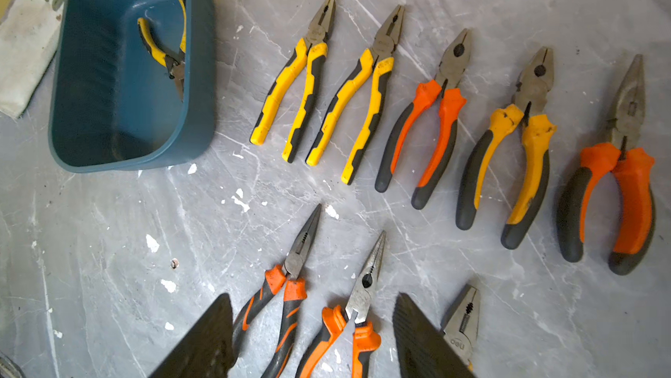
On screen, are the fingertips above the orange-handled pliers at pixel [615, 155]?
No.

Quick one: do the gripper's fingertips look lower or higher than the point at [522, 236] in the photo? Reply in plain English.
In the photo, the gripper's fingertips appear lower than the point at [522, 236].

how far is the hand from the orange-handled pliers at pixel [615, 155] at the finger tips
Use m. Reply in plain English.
Around 0.268 m, I'd say.

